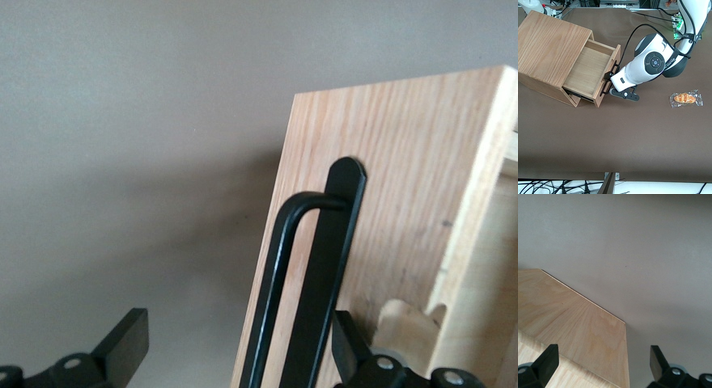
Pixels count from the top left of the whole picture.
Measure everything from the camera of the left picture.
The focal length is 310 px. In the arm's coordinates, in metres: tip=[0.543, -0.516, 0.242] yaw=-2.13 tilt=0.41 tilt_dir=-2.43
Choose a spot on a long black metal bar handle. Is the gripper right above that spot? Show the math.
Long black metal bar handle: pixel (304, 284)
Spot straight below the gripper: (237, 298)
Gap right in the picture ≈ 0.039 m
Gap up in the picture ≈ 0.000 m
Picture right, in the arm's axes = (cos(yaw), sin(yaw)) = (cos(-2.13), sin(-2.13)) = (-0.531, -0.848)
Picture up, in the arm's axes = (-sin(yaw), cos(yaw)) = (0.848, -0.531)
Move = gap right · picture right + gap up · picture up = 0.039 · (-0.531, -0.848) + 0.000 · (0.848, -0.531) = (-0.021, -0.033) m
New position = tip + move = (0.543, -0.516) + (-0.021, -0.033) = (0.522, -0.549) m
Length of the move = √((-0.021)² + (-0.033)²) = 0.039 m
Lined up (within 0.02 m)? 0.039 ≥ 0.02, so no
